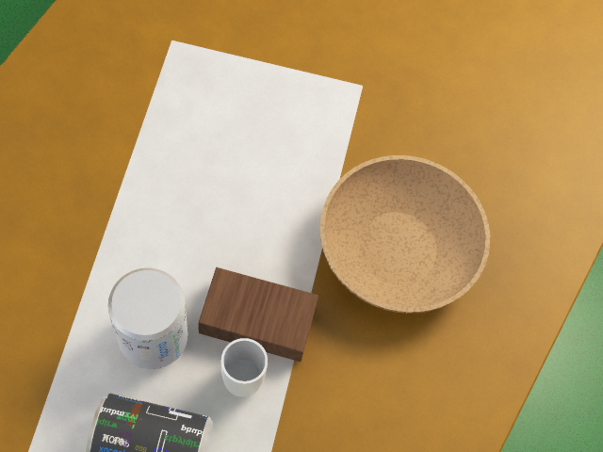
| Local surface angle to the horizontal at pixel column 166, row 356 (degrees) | 90 |
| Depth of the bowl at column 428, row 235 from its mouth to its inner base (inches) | 2 |
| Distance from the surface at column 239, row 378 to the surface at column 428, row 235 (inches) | 11 |
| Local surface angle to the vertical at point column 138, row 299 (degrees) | 90 |
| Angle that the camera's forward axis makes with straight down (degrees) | 24 |
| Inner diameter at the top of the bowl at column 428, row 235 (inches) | 7 |
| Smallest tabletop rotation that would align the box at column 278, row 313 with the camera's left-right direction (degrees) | 15 |
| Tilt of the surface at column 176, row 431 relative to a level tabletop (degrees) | 14 |
